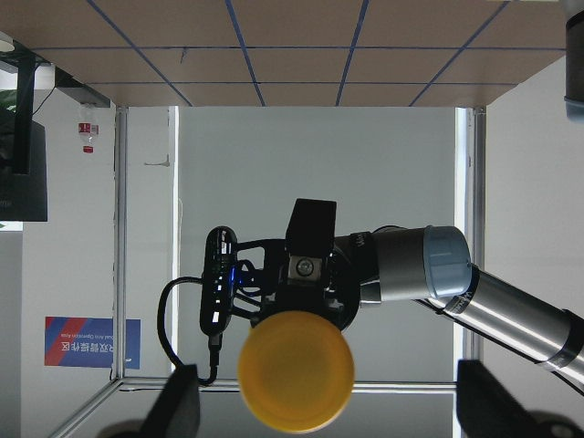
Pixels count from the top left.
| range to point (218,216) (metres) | 2.38 |
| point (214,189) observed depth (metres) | 2.38 |
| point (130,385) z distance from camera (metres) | 1.30 |
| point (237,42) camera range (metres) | 0.90 |
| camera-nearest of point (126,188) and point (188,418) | point (188,418) |
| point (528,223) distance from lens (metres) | 2.30 |
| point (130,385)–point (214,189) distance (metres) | 1.27 |
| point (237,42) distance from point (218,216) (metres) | 1.56 |
